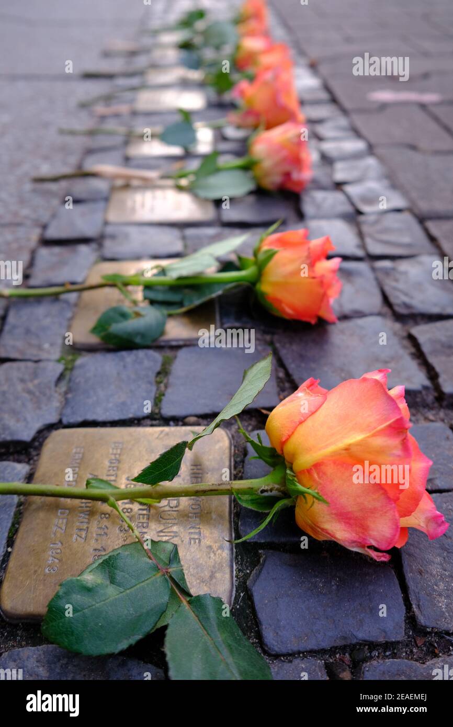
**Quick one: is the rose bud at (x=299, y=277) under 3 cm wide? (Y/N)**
N.

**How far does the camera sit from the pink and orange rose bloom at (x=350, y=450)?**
34.6 cm.

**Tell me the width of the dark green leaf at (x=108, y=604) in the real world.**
3.7 cm.

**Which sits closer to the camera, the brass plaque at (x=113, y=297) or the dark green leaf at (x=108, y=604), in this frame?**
The dark green leaf.

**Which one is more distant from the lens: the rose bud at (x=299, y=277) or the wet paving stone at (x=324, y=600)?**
The rose bud.

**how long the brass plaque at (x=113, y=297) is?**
9.4 cm.

